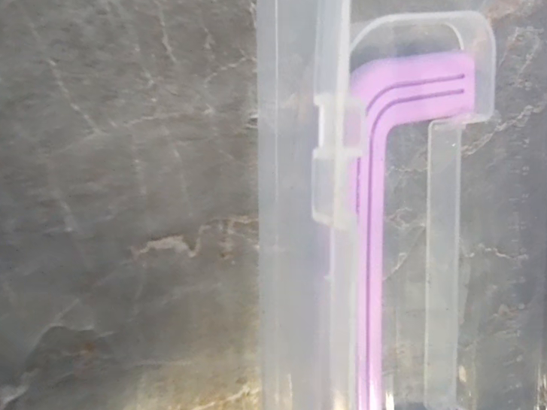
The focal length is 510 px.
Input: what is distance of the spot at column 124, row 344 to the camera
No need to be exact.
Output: 12 cm.
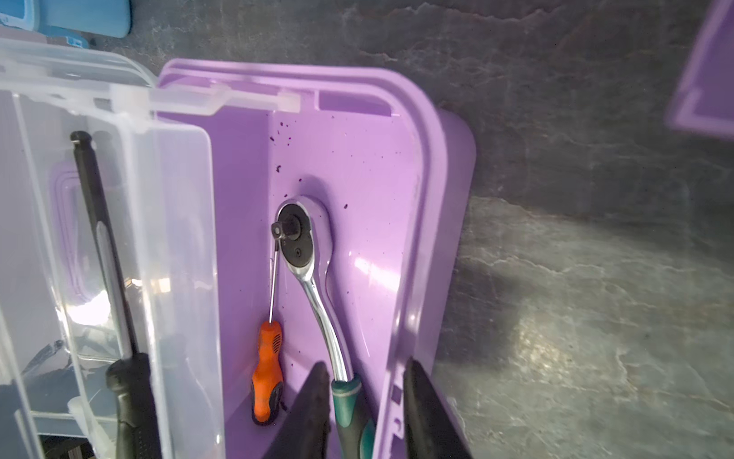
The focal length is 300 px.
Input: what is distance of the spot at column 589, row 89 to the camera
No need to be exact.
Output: 11 cm.
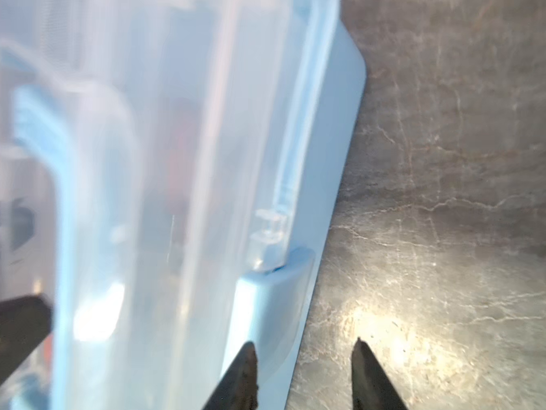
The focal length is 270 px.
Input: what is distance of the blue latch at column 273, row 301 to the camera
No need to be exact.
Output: 10 cm.
